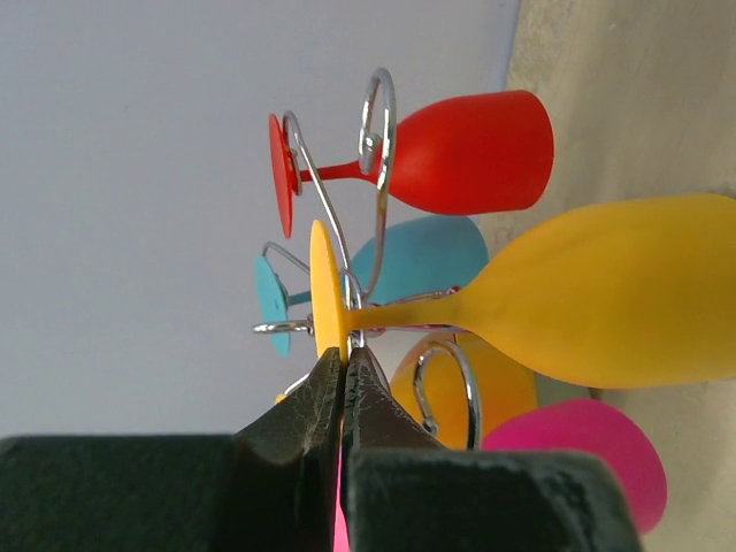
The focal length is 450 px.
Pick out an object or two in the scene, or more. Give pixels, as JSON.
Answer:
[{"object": "yellow wine glass", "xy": [598, 300]}, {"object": "silver wine glass rack", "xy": [377, 114]}]

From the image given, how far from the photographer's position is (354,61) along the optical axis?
521mm

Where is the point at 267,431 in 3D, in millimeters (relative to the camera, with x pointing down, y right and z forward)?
(27, -19, 78)

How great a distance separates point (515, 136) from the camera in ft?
0.895

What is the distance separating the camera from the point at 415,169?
0.277 meters

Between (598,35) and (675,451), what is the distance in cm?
41.0

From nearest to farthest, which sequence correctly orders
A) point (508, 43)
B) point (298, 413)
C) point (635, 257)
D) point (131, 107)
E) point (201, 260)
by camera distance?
1. point (298, 413)
2. point (635, 257)
3. point (131, 107)
4. point (201, 260)
5. point (508, 43)

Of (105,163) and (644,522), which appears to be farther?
(105,163)

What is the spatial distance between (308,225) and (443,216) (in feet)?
0.834

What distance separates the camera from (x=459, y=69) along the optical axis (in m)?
0.575

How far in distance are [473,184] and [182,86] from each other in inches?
13.71

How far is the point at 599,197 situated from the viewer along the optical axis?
0.459 metres

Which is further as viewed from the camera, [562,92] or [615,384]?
[562,92]

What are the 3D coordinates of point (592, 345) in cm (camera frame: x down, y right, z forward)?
(2.3, 7.7, 15.6)

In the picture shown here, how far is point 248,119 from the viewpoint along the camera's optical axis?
499 mm

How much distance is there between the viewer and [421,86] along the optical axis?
1.850 feet

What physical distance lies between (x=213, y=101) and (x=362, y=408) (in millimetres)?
476

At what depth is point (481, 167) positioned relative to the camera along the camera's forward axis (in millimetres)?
274
